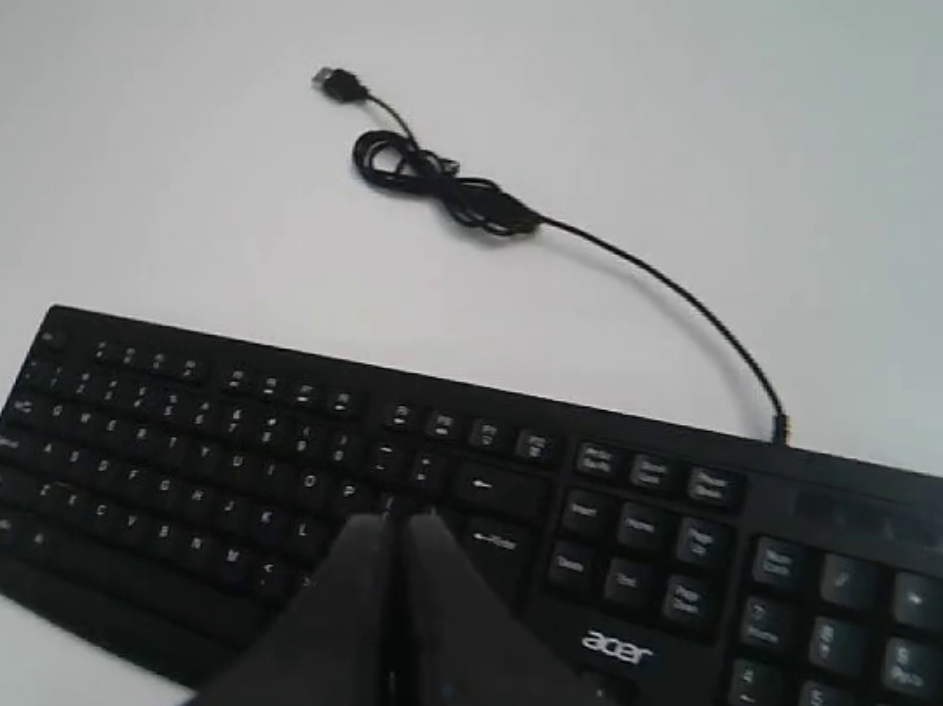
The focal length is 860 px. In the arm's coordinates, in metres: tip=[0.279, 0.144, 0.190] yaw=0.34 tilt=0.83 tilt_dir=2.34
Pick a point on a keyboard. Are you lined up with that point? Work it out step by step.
Keyboard: pixel (743, 591)
Where the gripper would land if lowered vertically: (624, 690)
Offset right in the image ≈ 0.043 m
Offset up in the image ≈ 0.029 m
Image right, in the arm's axes = (cos(yaw), sin(yaw)) = (cos(0.34), sin(0.34)) = (0.943, 0.333)
Image up, in the arm's axes = (-sin(yaw), cos(yaw)) = (-0.333, 0.943)
Move = offset right × image right + offset up × image up = 0.043 × (0.943, 0.333) + 0.029 × (-0.333, 0.943) = (0.031, 0.042) m
Target = tip + move = (0.279, 0.144) + (0.031, 0.042) = (0.310, 0.186) m
Distance to move = √(0.031² + 0.042²) = 0.052 m
Lined up (within 0.02 m)? 0.052 ≥ 0.02, so no
